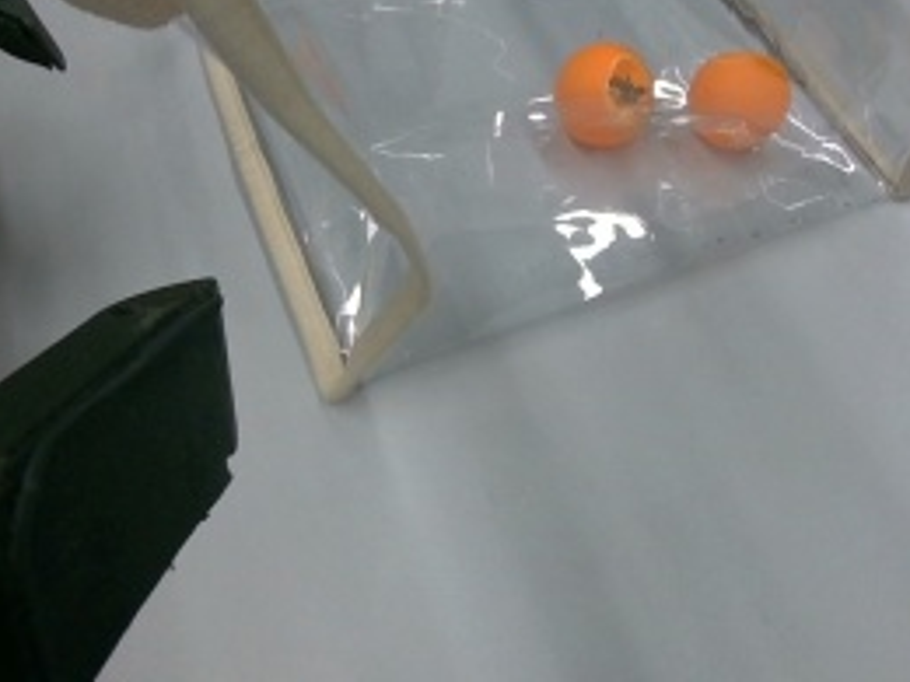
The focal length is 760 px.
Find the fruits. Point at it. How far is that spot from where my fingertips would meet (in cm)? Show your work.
Where the fingertips would meet: at (593, 319), depth ≈ 11.2 cm
Fruits: at (603, 92), depth ≈ 29.8 cm
Forward = object depth - fingertip depth = 29.8 - 11.2 = 18.6 cm
Right of the fingertips ≈ 1.9 cm
Down from the fingertips ≈ -7.5 cm
Distance = sqrt(forward^2 + right^2 + down^2) = sqrt(18.6^2 + 1.9^2 + (-7.5)^2) = 20.1 cm
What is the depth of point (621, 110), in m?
0.305
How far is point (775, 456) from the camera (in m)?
0.252
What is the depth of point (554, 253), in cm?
29.0
